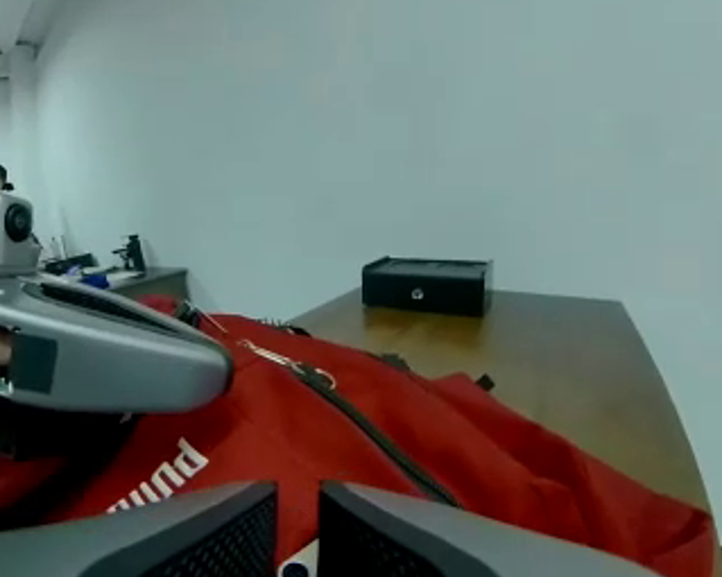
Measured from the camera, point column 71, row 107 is 64.7 inches away.
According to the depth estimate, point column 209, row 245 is 49.5 inches from the camera.
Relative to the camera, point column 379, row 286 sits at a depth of 27.4 inches.
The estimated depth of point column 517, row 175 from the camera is 28.2 inches.
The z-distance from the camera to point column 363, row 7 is 29.8 inches.
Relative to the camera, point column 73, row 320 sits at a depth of 3.4 inches.
